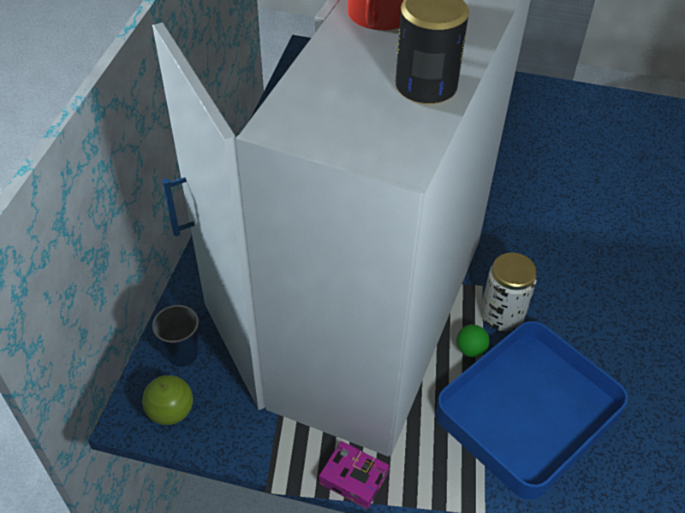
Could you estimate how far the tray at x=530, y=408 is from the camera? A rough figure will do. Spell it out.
One hundred thirty-eight centimetres.
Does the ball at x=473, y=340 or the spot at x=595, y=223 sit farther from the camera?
The spot at x=595, y=223.
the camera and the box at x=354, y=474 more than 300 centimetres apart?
No.
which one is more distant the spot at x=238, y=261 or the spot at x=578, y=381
The spot at x=578, y=381.
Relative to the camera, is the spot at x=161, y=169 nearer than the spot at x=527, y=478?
No.
